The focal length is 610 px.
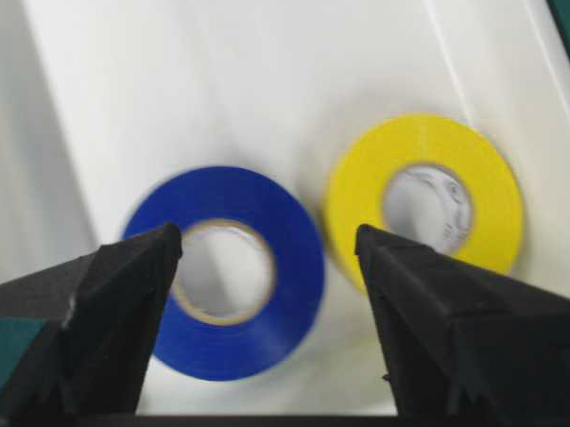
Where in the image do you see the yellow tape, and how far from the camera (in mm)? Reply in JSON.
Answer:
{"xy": [426, 200], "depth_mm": 247}

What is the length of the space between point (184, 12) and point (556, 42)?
0.465ft

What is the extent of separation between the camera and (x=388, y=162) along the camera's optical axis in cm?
23.3

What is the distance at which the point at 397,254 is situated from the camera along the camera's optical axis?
0.123 meters

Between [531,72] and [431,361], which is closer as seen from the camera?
[431,361]

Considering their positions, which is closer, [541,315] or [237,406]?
[541,315]

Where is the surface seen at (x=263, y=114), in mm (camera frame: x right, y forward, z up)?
(-9, 246, 40)

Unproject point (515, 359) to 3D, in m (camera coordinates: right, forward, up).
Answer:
(0.030, 0.079, -0.019)

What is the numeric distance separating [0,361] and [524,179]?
0.214 meters

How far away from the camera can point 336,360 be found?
0.234 meters

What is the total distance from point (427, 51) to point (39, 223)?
16.8 centimetres

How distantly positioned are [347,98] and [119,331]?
153 millimetres

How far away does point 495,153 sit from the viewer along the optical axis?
23.5 cm

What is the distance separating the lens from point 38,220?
22.3cm

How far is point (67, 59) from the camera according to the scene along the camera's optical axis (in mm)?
237

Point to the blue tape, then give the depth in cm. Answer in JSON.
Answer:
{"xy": [223, 271], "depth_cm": 22.4}

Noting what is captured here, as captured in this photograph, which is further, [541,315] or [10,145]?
[10,145]

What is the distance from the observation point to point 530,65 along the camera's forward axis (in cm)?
22.9

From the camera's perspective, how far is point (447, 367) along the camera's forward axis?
0.316 ft
